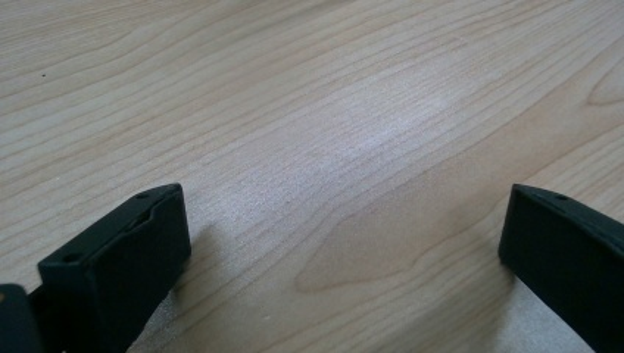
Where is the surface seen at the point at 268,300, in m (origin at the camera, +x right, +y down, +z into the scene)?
(-0.012, 0.035, 0.090)

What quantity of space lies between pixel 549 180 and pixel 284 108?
0.313ft

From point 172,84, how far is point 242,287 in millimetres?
84

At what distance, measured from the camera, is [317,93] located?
0.406 feet

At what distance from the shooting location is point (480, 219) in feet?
0.33

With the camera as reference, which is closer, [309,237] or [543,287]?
[543,287]

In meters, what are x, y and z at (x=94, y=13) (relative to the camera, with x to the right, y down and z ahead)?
(-0.099, -0.074, 0.144)

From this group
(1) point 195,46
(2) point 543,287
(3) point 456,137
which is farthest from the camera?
(1) point 195,46

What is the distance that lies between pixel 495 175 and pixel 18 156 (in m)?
0.17

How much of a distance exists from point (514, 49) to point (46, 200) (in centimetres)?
18.6

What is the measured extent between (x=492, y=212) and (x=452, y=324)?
1.48 inches

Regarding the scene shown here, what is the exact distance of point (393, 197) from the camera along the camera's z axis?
104 mm

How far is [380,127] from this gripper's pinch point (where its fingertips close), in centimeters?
3.0

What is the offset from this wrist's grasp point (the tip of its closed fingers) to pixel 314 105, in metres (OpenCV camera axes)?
(-0.009, -0.035, 0.008)

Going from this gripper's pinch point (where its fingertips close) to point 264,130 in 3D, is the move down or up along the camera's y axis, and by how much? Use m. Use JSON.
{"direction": "up", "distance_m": 0.024}

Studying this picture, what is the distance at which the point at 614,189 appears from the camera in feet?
0.35

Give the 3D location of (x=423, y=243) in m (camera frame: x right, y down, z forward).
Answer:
(0.034, 0.020, 0.097)

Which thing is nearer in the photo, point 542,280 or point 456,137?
point 542,280

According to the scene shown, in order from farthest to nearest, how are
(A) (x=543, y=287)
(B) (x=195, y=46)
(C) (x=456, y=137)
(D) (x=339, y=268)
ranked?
(B) (x=195, y=46) > (C) (x=456, y=137) > (D) (x=339, y=268) > (A) (x=543, y=287)

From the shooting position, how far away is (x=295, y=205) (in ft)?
0.34

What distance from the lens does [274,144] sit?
113mm

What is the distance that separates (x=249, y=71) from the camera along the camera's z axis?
0.13m

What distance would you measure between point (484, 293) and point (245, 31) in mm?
134

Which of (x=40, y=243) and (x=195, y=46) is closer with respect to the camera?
(x=40, y=243)

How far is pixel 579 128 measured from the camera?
4.57 inches

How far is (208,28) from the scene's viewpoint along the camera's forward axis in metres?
0.14

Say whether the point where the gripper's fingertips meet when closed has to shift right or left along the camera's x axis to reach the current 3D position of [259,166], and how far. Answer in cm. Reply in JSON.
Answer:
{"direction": "left", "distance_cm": 2.7}
